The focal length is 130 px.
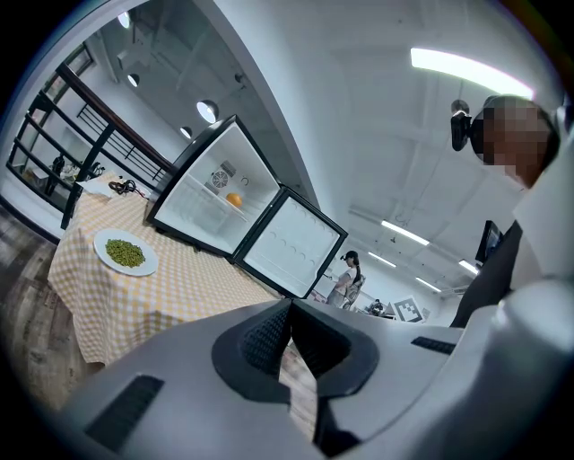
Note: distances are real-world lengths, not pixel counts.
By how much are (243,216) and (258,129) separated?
11.147 ft

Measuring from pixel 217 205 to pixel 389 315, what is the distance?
0.83 meters

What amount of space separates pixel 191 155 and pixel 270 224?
0.44 m

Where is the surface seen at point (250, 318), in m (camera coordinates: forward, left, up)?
(0.074, 0.023, -0.054)

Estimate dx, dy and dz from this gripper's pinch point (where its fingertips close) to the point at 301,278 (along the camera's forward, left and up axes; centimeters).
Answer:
(54.7, -5.9, -17.9)

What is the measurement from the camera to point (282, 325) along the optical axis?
0.300 ft

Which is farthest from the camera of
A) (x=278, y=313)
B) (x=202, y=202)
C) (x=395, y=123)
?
(x=395, y=123)

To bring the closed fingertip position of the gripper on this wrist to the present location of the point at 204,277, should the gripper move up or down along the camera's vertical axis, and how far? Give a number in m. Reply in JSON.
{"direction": "down", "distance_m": 0.090}

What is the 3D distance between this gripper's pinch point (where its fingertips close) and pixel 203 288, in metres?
0.33

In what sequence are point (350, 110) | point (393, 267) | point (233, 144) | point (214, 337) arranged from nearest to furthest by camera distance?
point (214, 337), point (233, 144), point (350, 110), point (393, 267)

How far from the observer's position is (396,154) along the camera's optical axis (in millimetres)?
2032

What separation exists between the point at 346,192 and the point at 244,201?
136.80 inches

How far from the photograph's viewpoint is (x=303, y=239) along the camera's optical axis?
2.235ft

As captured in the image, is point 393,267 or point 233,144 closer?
point 233,144

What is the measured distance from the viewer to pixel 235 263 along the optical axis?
64.4cm

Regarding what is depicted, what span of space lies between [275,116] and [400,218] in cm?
406.7

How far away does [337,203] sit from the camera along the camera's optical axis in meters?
3.47

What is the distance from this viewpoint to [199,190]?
1.929ft

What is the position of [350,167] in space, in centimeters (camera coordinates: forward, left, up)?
(299.9, -152.3, 158.2)

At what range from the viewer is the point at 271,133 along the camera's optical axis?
289.6cm

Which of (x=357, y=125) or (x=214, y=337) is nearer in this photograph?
(x=214, y=337)

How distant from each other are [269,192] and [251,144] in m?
0.27

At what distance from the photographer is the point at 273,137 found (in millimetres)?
2970

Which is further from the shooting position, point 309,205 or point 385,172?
point 385,172

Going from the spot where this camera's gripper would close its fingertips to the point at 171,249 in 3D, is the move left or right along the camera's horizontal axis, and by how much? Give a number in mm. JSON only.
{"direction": "left", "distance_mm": 386}

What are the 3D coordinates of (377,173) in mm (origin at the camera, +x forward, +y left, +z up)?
(2728, -2090, 1363)

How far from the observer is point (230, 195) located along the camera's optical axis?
1.978ft
